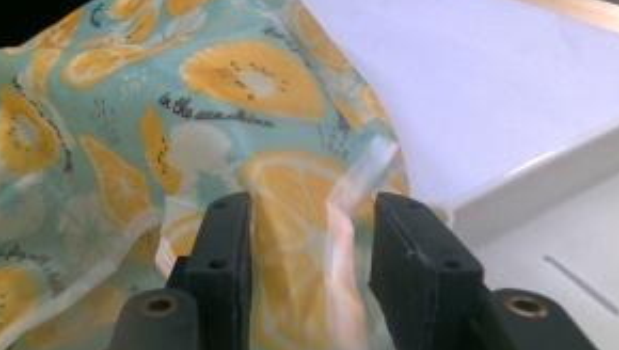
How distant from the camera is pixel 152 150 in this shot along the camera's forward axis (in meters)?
0.163

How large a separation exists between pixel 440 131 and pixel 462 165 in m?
0.034

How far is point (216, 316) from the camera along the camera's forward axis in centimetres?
7.3

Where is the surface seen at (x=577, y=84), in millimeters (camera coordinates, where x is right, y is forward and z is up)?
(174, 320, 59)

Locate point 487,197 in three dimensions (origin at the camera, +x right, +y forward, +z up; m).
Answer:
(0.076, 0.204, -0.010)

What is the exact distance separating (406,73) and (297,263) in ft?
0.902

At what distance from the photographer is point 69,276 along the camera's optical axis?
190 mm

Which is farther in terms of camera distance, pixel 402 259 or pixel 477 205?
pixel 477 205

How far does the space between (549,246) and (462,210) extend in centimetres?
5.4

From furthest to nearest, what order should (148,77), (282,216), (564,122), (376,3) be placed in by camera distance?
1. (376,3)
2. (564,122)
3. (148,77)
4. (282,216)

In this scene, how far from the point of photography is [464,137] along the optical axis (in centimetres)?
29.1

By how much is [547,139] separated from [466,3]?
19.9cm

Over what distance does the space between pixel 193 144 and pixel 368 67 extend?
244mm

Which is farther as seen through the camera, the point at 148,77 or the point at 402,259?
the point at 148,77

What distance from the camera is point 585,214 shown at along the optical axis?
9.16 inches

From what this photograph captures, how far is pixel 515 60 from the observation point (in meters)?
0.350

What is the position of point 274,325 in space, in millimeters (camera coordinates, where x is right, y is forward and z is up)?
(-8, 102, -34)

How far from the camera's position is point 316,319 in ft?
0.324

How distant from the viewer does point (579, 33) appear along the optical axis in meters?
0.368

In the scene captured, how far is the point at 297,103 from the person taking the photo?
172 millimetres

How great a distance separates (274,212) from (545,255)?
0.508ft

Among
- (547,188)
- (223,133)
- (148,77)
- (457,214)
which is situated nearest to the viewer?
(223,133)

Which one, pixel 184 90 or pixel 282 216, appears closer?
pixel 282 216
